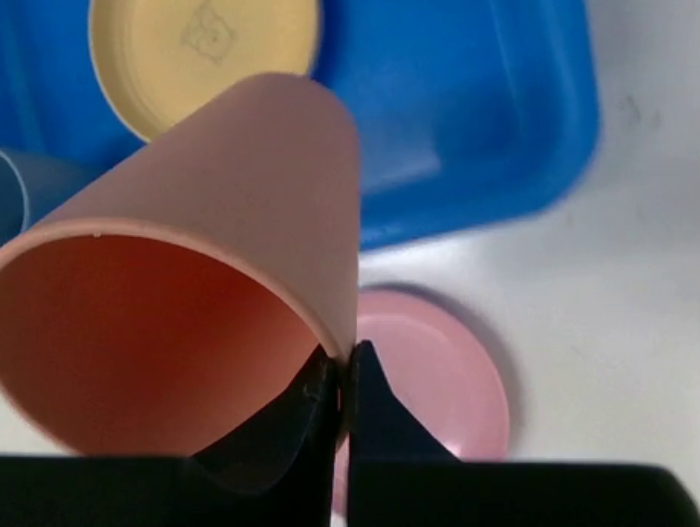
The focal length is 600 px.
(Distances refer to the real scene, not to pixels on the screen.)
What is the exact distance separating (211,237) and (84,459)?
0.082 meters

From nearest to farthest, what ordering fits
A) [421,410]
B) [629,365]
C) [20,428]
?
[629,365], [421,410], [20,428]

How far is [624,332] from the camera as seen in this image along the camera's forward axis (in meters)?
0.424

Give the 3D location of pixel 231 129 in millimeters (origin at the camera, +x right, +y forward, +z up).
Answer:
(-32, 163, 36)

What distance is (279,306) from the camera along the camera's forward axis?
0.206m

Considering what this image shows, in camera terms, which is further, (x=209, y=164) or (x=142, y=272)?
(x=142, y=272)

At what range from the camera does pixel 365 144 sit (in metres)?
0.470

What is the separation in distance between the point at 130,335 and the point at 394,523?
0.163 meters

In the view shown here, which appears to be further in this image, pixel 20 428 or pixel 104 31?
pixel 20 428

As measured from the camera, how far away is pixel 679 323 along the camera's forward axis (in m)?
0.410

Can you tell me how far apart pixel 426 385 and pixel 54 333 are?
1.164 ft

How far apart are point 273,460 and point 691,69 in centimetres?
42.5

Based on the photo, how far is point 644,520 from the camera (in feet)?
0.102

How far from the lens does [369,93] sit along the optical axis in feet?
1.525

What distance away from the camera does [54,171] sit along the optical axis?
45.9 centimetres

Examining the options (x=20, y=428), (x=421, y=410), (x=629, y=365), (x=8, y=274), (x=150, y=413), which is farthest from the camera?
(x=20, y=428)

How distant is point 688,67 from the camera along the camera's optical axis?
0.392 m

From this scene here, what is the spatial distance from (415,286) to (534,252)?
95 millimetres

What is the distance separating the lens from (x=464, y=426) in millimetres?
466

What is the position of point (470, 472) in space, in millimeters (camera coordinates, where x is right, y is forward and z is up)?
(7, 33, -12)

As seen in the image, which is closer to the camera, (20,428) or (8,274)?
(8,274)

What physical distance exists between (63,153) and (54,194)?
0.140m

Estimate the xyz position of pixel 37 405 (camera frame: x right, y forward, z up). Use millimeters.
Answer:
(-78, 150, -35)
